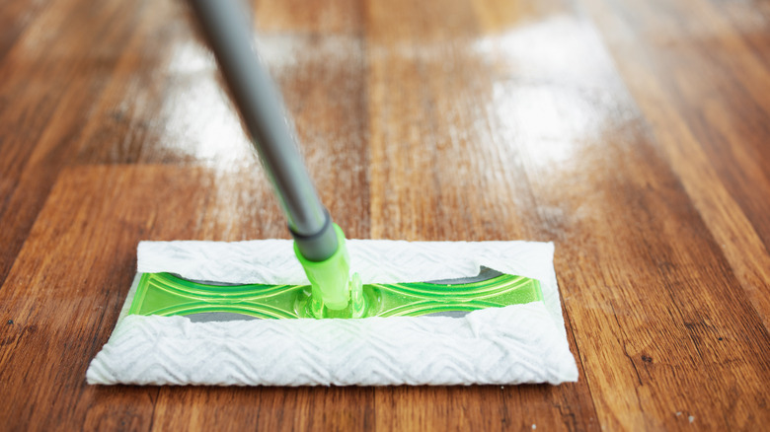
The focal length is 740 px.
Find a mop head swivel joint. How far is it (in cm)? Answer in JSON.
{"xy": [333, 282], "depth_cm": 42.5}
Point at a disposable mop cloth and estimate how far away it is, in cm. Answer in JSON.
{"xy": [344, 338], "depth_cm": 43.5}
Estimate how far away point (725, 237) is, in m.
0.525
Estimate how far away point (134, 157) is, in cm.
58.9
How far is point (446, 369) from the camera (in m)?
0.427
